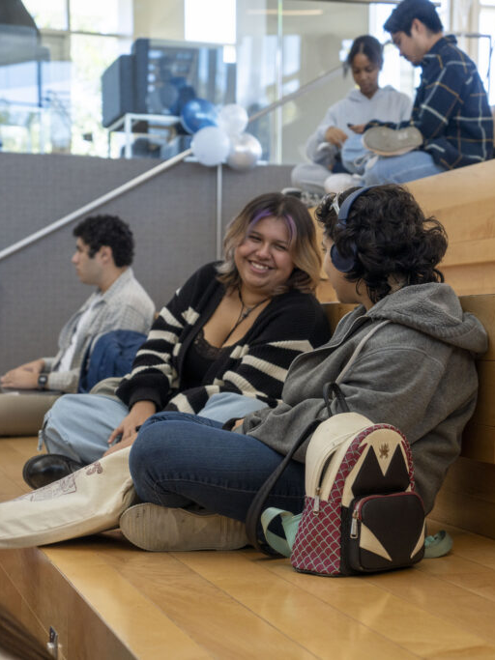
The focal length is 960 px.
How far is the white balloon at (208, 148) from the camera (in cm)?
507.8
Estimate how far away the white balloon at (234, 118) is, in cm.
515.2
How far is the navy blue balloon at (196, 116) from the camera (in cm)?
518.8
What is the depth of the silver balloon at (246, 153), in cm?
518.8
